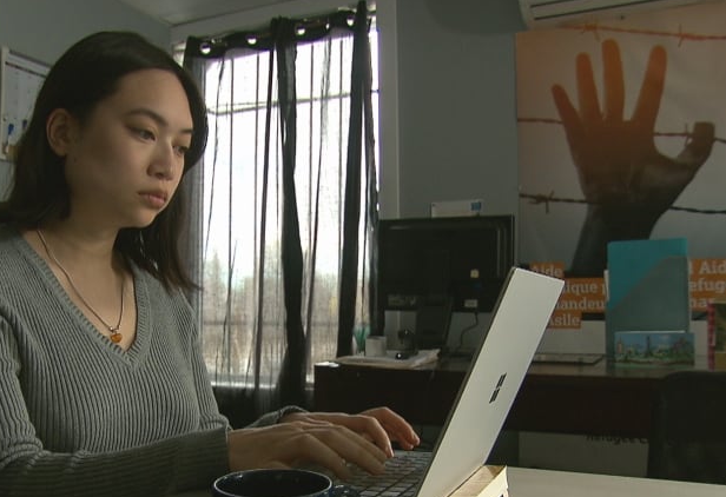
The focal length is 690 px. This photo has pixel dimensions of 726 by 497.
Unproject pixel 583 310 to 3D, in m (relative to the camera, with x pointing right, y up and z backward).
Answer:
(0.88, -0.25, -2.79)

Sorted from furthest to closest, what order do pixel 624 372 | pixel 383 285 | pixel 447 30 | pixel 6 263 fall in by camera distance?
1. pixel 447 30
2. pixel 383 285
3. pixel 624 372
4. pixel 6 263

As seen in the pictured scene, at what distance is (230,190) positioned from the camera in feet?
11.4

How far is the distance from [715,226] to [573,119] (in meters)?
0.70

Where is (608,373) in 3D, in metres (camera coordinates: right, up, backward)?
(0.73, -0.37, -2.06)

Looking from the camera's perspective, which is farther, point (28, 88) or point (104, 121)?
point (28, 88)

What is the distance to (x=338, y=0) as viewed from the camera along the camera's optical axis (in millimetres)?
3335

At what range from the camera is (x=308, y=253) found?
10.6 feet

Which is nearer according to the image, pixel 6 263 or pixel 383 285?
pixel 6 263

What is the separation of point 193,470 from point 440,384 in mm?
1607

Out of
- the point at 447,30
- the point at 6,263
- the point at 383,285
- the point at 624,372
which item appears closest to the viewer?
the point at 6,263

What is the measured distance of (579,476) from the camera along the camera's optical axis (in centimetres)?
93

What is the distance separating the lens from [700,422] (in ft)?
3.91

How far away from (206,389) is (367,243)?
2.03 meters

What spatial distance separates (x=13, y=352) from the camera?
84 cm

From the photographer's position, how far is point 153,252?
1.21 metres

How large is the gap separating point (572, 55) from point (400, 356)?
151 centimetres

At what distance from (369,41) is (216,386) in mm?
1826

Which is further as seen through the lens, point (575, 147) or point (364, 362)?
point (575, 147)

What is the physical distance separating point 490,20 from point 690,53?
82 centimetres

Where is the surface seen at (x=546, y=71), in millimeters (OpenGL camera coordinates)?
(779, 755, -2993)

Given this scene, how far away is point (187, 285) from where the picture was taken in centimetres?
124

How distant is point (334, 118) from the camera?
3.24 metres
